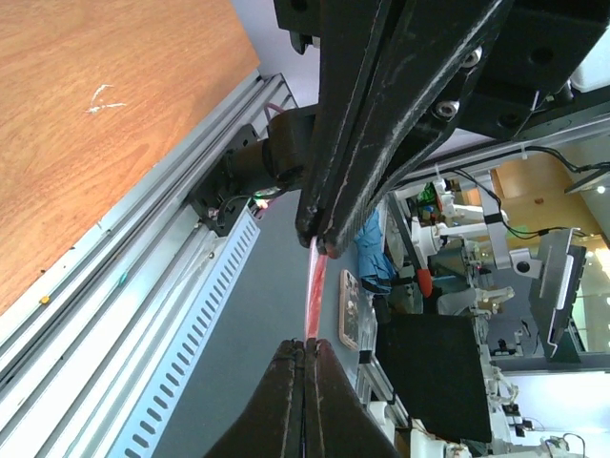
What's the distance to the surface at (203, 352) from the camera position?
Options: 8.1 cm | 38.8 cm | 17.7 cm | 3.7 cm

38.8 cm

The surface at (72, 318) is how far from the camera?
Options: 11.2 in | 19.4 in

11.2 in

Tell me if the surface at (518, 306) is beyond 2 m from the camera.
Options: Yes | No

Yes

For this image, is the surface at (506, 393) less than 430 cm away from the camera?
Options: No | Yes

Yes

